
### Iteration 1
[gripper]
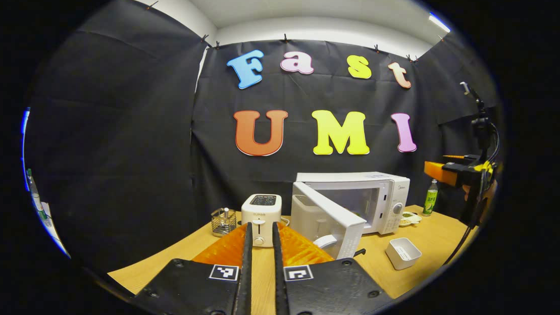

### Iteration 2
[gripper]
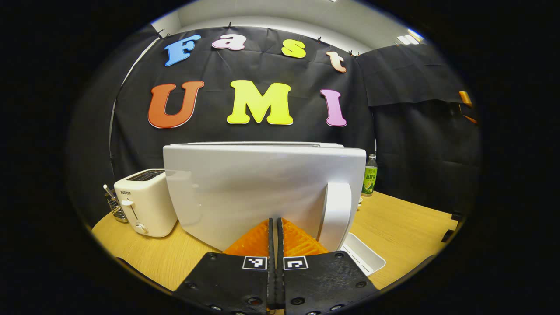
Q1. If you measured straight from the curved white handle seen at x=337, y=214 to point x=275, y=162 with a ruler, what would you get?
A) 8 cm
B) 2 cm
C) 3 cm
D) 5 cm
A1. A

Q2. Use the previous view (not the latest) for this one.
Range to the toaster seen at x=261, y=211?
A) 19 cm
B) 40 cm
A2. B

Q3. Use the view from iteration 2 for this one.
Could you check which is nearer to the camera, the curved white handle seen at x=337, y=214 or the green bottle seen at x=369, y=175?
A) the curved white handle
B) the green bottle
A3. A

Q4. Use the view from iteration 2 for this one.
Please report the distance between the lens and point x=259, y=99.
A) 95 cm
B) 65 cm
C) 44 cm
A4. B

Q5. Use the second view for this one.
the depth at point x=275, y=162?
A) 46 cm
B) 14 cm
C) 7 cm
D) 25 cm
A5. B

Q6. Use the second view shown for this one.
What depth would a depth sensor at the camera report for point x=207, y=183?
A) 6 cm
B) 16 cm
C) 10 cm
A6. B

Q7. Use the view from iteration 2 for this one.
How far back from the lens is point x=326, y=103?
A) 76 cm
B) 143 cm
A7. A

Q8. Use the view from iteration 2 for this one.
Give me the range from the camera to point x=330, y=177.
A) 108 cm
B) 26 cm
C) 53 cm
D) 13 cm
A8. D

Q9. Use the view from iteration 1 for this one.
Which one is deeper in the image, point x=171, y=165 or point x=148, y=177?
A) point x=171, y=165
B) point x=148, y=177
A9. A

